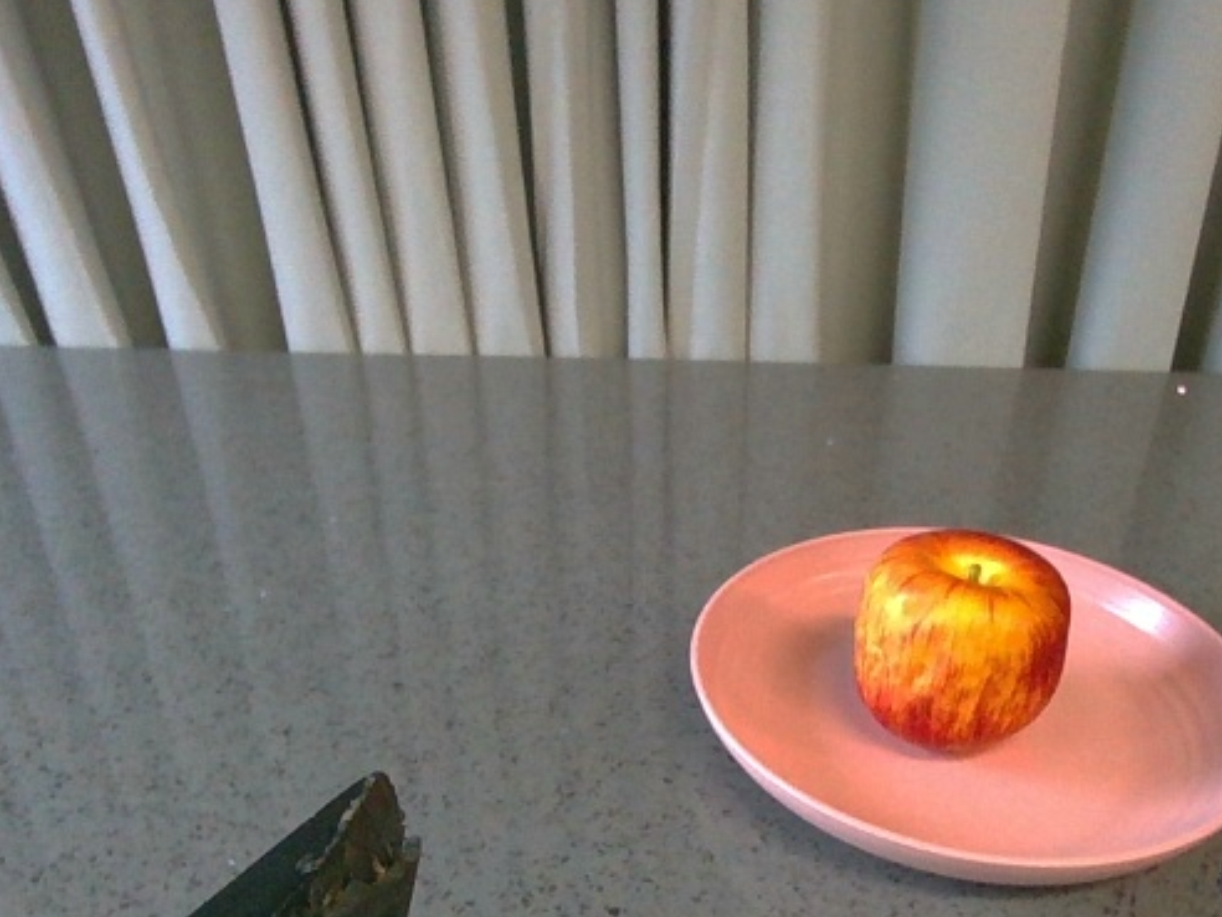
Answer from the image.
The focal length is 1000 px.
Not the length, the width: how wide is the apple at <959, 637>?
Approximately 2.6 inches
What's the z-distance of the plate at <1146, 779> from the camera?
Approximately 12.8 inches
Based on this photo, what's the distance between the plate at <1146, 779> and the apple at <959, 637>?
Approximately 3.4 inches
